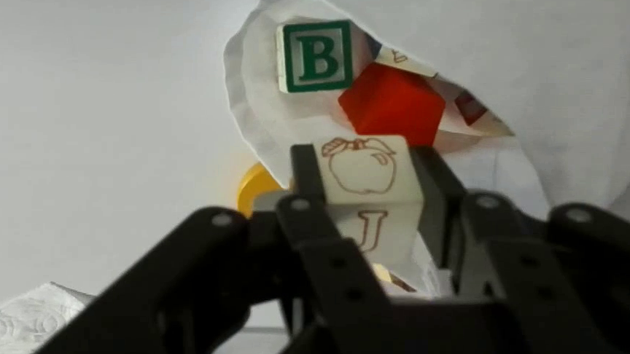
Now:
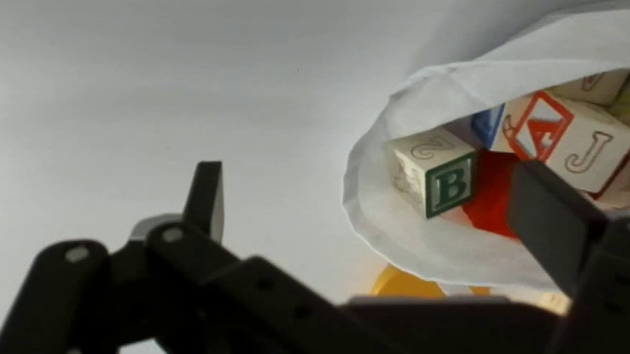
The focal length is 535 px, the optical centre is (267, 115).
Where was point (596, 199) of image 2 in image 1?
[467, 126]
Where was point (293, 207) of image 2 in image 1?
[168, 88]
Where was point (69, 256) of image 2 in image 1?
on the gripper
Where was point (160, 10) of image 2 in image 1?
out of view
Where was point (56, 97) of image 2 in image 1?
out of view
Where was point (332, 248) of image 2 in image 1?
[206, 135]
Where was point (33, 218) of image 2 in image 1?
out of view
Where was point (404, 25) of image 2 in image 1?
out of view
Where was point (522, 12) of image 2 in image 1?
out of view
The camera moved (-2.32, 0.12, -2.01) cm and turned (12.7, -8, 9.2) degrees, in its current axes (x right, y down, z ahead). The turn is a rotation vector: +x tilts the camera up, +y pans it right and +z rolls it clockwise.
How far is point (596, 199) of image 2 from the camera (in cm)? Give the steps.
Same point in image 1: (467, 126)
Lens distortion: small
With the camera's turn undone = (467, 126) rotated by (-12.7, 8, -9.2) degrees = (573, 210)
Disparity in x = 573 - 596 = -23 px
Pixels from centre = 573 - 267 = 306 px
Depth = (focal length * move right - pixels from centre * move ahead) / disparity = (535 * (-2.32) - 306 * (-2.01)) / (-23) = (-1241.2 - (-615.06)) / (-23) = -626.14 / (-23) = 27.2 cm
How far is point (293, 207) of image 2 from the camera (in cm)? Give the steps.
Same point in image 1: (168, 88)
Lens distortion: small
With the camera's turn undone = (168, 88) rotated by (-12.7, 8, -9.2) degrees = (249, 217)
Disparity in x = 249 - 293 = -44 px
Pixels from centre = 249 - 267 = -18 px
Depth = (focal length * move right - pixels from centre * move ahead) / disparity = (535 * (-2.32) - (-18) * (-2.01)) / (-44) = (-1241.2 - 36.18) / (-44) = -1277.38 / (-44) = 29.0 cm
